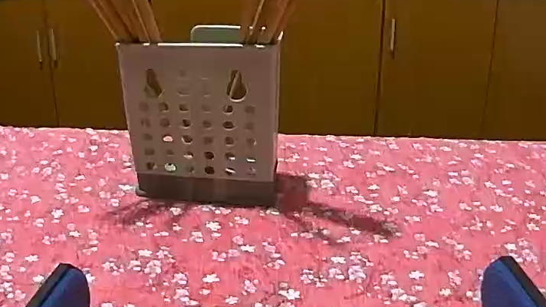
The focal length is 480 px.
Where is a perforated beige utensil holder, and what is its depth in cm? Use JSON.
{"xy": [200, 103], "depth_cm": 37.4}
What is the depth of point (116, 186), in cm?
43.2
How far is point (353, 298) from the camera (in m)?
0.299
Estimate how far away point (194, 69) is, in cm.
36.1
